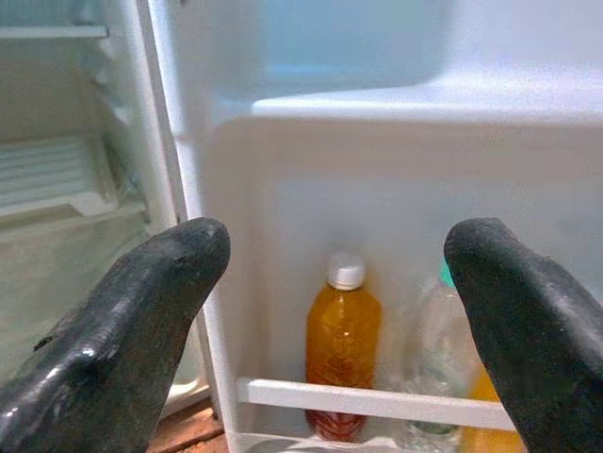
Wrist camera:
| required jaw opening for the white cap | 1 inch |
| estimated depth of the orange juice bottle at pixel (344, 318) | 11 inches |
